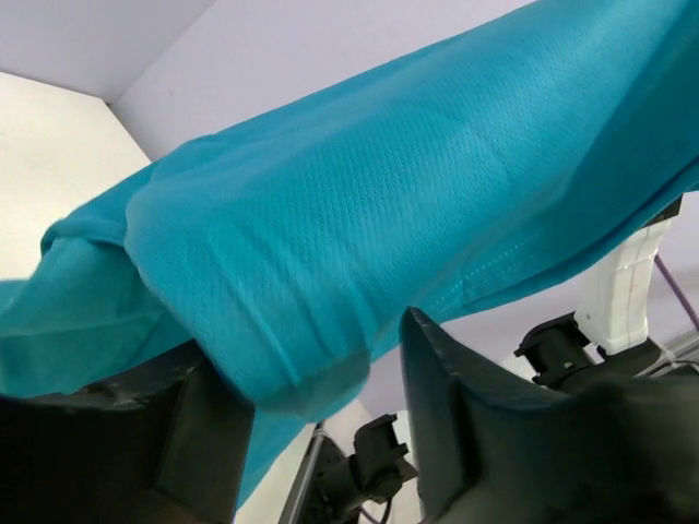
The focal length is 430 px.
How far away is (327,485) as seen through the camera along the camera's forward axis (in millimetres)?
594

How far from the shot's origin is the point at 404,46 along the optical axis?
750 mm

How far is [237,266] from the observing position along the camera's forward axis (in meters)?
0.11

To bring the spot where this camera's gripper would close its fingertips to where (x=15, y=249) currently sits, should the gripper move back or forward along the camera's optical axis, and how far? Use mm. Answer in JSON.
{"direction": "forward", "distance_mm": 287}

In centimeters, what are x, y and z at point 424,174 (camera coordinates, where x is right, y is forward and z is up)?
(2.1, 12.1, 2.6)

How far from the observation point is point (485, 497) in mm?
66

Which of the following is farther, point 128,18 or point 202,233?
point 128,18

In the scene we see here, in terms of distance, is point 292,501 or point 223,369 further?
point 292,501

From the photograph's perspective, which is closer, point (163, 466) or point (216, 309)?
point (163, 466)

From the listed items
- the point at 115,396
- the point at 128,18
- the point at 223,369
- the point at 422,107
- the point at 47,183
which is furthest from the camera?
the point at 128,18

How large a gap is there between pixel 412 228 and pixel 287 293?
3.9 centimetres

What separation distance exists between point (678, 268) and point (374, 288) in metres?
0.84

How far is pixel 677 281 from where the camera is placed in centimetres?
74.0

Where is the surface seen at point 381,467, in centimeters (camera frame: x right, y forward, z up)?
(4.0, 53.7, -25.4)

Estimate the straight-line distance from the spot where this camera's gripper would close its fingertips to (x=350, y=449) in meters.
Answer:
0.68

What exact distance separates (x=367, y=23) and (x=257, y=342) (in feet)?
2.57

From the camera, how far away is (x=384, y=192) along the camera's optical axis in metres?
0.12

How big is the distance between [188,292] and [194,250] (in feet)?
0.04

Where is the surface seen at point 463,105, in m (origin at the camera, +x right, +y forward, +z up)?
(0.034, 0.128, 0.048)

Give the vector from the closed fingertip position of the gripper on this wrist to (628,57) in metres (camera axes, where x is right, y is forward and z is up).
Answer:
(0.116, 0.017, 0.099)

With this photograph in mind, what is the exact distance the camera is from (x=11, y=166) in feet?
1.64

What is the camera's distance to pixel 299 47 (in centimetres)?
77.1

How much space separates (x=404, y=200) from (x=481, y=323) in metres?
0.75

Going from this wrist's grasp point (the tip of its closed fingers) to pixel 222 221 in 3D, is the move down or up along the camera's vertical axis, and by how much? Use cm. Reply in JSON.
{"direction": "up", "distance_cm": 2.9}

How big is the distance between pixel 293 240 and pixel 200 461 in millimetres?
54

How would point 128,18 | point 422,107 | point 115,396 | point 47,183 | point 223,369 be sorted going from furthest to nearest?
point 128,18 → point 47,183 → point 422,107 → point 223,369 → point 115,396

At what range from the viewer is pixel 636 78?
0.535ft
